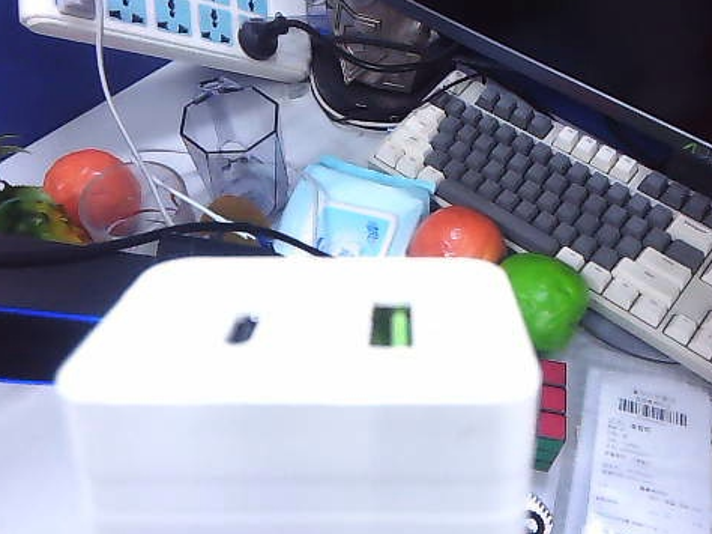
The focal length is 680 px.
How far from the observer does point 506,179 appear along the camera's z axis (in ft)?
1.942

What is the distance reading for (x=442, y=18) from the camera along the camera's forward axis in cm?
49.9

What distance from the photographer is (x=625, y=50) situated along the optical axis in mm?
405

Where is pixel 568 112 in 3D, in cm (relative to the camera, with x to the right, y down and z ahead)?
(21.0, -15.3, 66.2)

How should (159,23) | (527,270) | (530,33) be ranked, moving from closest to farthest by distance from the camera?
1. (530,33)
2. (527,270)
3. (159,23)

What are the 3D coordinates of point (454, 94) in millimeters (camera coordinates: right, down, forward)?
(95, -168, 653)

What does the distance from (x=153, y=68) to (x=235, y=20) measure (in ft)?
0.457

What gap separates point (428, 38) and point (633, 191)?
0.239 meters

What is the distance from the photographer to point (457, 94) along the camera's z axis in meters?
0.653

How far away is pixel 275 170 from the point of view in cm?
59.0

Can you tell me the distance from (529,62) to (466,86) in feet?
0.639

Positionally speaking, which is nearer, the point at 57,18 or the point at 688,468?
the point at 688,468

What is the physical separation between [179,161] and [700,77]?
1.568ft

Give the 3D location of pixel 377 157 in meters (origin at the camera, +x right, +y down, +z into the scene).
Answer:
(0.020, -0.102, 0.629)

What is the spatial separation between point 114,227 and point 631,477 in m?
0.440

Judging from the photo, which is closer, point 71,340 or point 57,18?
point 71,340

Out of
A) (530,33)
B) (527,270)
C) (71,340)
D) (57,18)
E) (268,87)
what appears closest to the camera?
(71,340)

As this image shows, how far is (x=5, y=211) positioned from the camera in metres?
0.469

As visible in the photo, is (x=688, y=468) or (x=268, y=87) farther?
(x=268, y=87)

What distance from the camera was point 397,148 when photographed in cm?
63.0

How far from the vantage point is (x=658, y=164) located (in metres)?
0.589

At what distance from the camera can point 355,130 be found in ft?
2.289

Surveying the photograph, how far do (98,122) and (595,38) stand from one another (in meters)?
0.515
